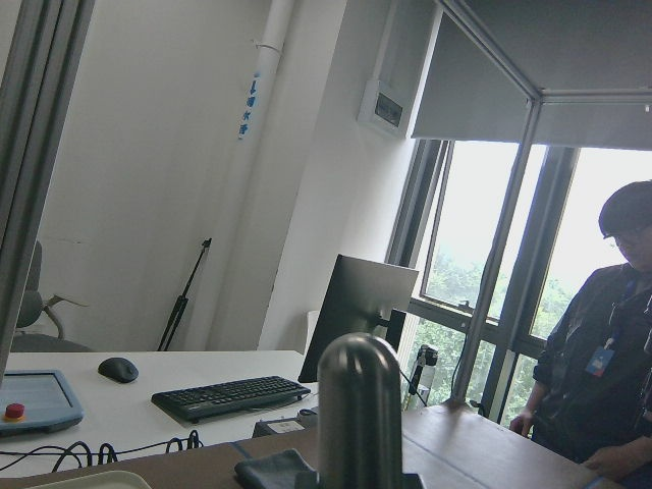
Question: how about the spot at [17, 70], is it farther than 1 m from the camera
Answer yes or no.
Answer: No.

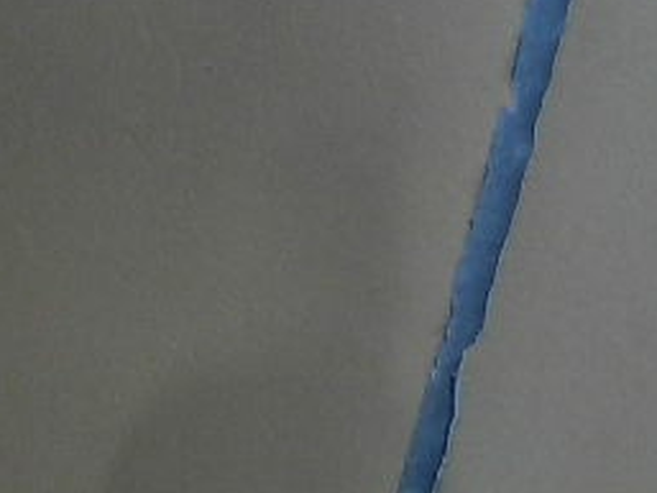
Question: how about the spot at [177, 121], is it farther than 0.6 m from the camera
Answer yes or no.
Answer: No.

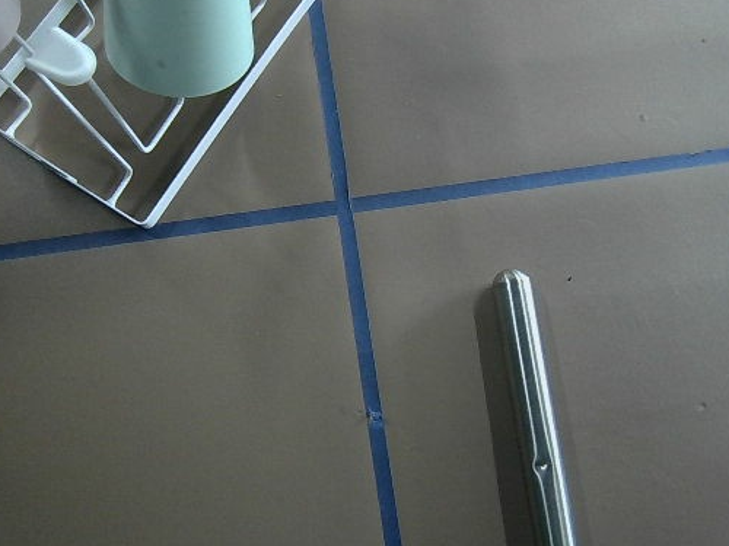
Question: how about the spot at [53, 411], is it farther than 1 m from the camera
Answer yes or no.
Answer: No.

